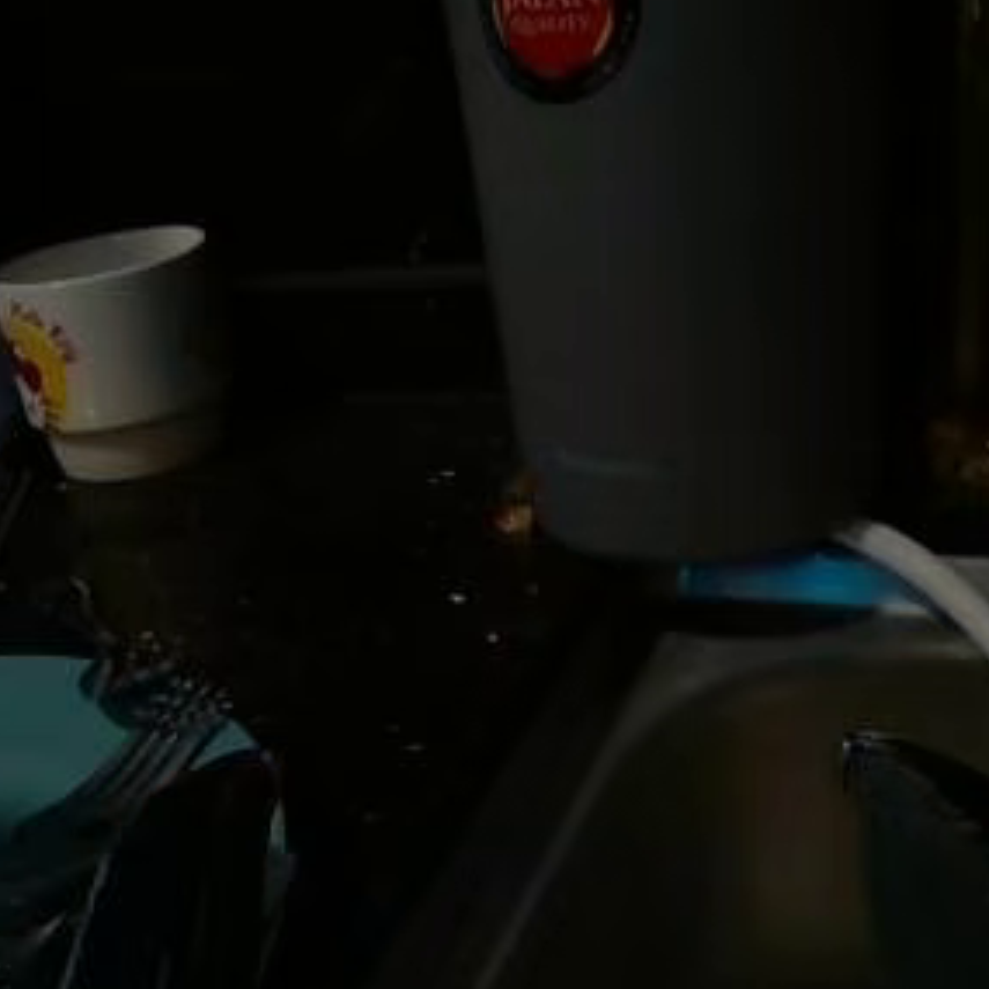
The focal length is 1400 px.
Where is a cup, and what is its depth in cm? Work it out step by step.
Pixel: (112, 334)
Opposite edges: (15, 375), (219, 337)
Span in pixels = sqrt((219 - 15)^2 + (375 - 337)^2) = 208 px
Physical span ≈ 7.9 cm
Distance from the camera = focal length * physical span / span in pixels = 1400 * 7.9 / 208 = 53.2 cm
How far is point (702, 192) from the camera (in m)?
0.37
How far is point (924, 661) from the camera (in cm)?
41.1
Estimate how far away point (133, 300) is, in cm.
51.4
